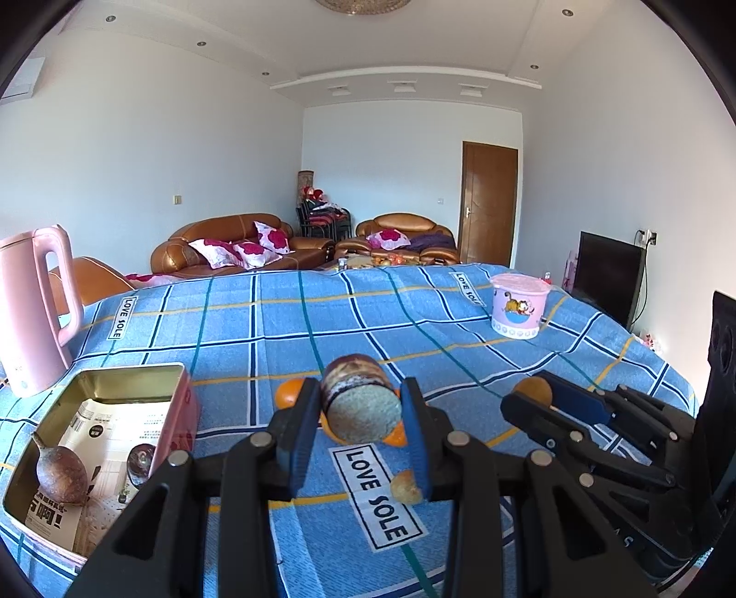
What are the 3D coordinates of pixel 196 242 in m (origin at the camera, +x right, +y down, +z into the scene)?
(-1.418, -0.628, 2.087)

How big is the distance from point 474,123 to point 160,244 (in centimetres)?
442.5

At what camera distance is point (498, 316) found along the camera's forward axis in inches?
16.14

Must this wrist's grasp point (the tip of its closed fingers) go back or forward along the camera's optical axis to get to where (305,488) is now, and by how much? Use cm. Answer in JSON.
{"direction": "forward", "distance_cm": 3.5}

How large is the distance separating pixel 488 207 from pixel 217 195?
146.38 inches

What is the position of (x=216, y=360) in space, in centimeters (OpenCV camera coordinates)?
(-17.4, 5.6, 30.8)

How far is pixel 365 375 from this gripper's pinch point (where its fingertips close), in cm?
1.8

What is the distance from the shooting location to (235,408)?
0.237m

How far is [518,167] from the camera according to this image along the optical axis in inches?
132.69

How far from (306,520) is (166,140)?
3.001 m

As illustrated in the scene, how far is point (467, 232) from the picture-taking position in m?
3.927

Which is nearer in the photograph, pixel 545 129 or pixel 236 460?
pixel 236 460

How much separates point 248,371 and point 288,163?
171.34 inches

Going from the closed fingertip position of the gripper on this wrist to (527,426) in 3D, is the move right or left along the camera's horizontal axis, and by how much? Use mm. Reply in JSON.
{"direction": "right", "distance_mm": 88}

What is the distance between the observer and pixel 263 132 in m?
3.086

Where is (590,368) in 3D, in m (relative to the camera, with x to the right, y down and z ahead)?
(0.311, 0.072, 0.278)

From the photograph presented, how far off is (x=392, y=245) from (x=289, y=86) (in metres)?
2.822

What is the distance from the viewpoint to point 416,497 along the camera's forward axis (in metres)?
0.149

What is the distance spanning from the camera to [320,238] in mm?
3650

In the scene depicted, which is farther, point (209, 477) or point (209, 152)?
point (209, 152)

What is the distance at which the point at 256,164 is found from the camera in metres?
3.166

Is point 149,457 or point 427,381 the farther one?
point 427,381

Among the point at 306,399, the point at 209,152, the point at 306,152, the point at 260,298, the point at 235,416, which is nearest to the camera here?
the point at 306,399

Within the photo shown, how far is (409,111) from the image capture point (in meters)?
3.489

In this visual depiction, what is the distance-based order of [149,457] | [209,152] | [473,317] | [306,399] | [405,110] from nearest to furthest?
[306,399]
[149,457]
[473,317]
[209,152]
[405,110]

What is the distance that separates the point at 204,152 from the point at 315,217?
188.1cm

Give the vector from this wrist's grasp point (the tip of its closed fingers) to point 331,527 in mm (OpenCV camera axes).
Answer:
(-17, 98, 7)
